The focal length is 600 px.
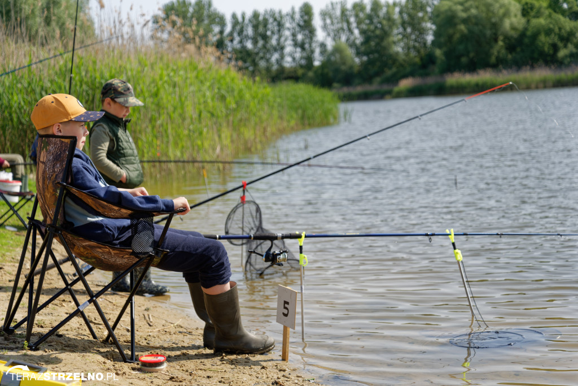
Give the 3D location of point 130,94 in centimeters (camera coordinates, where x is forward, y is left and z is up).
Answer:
(448, 119, 74)

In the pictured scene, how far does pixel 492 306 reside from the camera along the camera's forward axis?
4.48m

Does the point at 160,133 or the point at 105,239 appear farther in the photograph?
the point at 160,133

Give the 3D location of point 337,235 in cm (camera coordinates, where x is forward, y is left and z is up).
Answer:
(362, -30, -26)

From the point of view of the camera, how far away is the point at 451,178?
11.3m

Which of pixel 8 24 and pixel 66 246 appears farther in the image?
pixel 8 24

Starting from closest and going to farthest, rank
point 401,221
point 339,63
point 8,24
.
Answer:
point 401,221 → point 8,24 → point 339,63

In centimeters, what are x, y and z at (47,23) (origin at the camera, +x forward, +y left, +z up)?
(1130, 458, 322)

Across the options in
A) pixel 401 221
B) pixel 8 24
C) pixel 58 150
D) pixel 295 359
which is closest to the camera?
pixel 58 150

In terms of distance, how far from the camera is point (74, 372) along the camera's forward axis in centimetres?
259

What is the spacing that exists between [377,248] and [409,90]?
1908 inches

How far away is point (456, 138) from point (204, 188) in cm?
1014

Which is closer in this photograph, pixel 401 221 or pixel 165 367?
pixel 165 367

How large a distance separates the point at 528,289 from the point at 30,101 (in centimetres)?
761

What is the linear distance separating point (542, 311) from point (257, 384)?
2.44 meters

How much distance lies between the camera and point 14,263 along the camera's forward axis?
474cm

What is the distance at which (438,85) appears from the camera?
48.0 meters

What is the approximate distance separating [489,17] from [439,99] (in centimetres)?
1737

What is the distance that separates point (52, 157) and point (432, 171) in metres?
10.4

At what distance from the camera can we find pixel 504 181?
34.9ft

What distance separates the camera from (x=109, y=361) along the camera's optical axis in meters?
2.93

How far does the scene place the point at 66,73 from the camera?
9.48 m

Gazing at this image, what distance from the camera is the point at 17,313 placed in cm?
347
